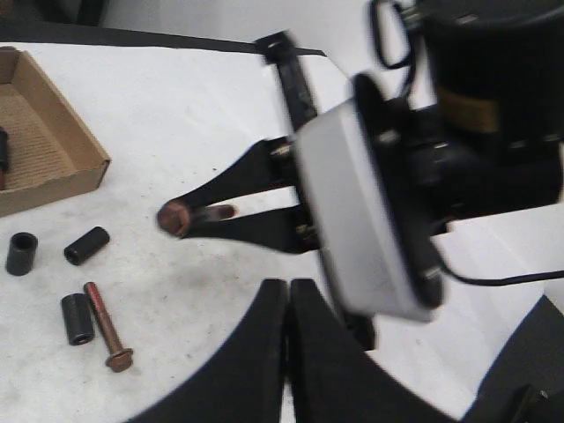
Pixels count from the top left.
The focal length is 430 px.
Operator: depth of point 189,16
Use a full sentence.
Robot: Point 189,16 appears at a camera distance of 121.2 cm.
Operator: Point 361,161: less than 7 cm from camera? Reply YES or NO.
Robot: NO
Operator: Farther one, point 300,122 or point 167,386? Use a full sentence.
Robot: Between point 300,122 and point 167,386, the greater distance from the camera belongs to point 167,386.
Operator: Distance of point 14,132 from the lens? Use a full sentence.
Robot: Measured from the camera, point 14,132 is 40.6 cm away.
Operator: Which is farther from the spot the photo was taken from, point 60,376 or point 235,308? Use a full sentence.
Robot: Of point 60,376 and point 235,308, the one sitting further away is point 235,308.
Operator: distance from point 235,308 to point 361,161? Use a full sentence.
Robot: The straight-line distance between point 235,308 and point 361,161 is 27.3 cm.
